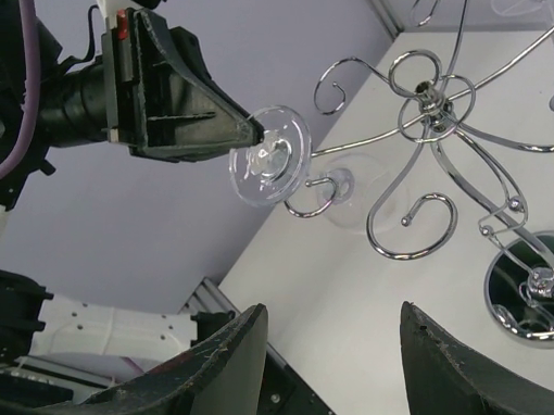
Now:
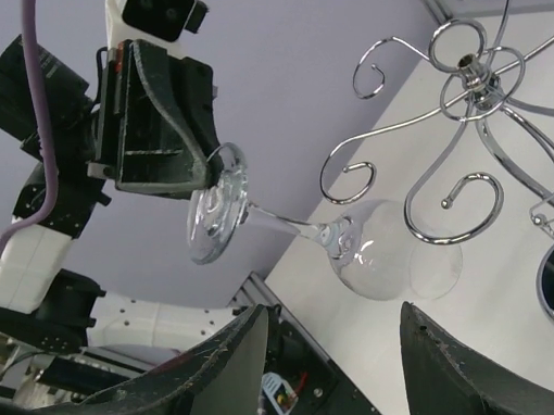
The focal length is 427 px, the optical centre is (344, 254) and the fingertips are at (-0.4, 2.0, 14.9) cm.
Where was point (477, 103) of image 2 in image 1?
[432, 126]
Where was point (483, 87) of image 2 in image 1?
[438, 112]
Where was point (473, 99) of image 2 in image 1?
[428, 122]
